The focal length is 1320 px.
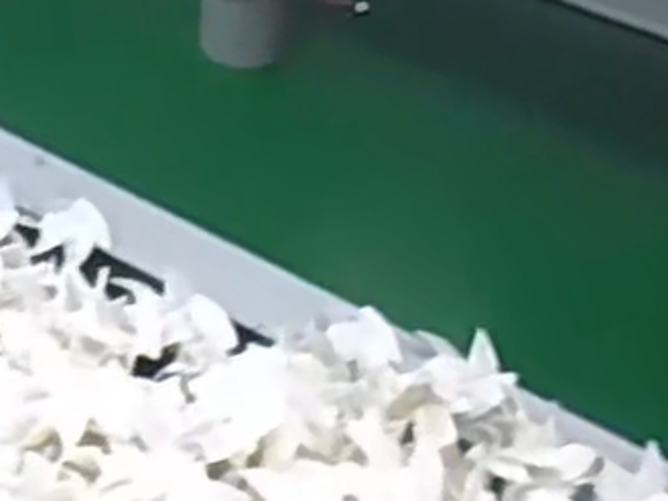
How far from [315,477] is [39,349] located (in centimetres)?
12.1

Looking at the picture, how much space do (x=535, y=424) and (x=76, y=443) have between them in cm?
18.0

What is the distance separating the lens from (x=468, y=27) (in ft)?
2.775

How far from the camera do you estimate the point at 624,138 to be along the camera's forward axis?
0.830m

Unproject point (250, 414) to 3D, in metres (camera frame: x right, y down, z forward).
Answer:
(-0.029, 0.055, 0.455)

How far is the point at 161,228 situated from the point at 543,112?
13.40 inches

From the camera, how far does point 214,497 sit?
0.431m

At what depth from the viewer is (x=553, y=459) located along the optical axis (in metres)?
0.508

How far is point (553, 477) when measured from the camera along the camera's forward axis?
505 millimetres

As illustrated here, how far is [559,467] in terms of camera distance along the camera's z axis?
1.666ft

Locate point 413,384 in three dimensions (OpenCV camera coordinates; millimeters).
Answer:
(28, 48, 491)

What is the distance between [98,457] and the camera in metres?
0.442

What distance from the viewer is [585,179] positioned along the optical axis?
0.853 m

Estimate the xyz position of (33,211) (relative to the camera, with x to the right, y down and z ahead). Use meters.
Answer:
(-0.136, -0.017, 0.590)

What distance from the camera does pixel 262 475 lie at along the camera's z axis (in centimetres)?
45.1
